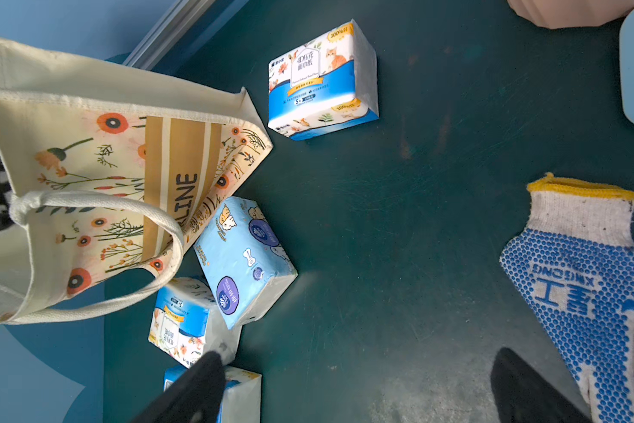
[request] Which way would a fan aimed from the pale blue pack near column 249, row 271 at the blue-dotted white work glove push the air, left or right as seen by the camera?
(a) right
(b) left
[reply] a
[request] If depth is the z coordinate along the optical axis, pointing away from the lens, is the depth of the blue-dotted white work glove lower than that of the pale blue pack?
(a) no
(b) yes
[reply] b
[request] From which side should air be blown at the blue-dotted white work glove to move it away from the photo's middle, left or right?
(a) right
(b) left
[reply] b
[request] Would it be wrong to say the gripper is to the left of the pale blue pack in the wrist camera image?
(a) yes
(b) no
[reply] a
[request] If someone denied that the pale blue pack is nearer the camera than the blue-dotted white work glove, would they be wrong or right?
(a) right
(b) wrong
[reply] a
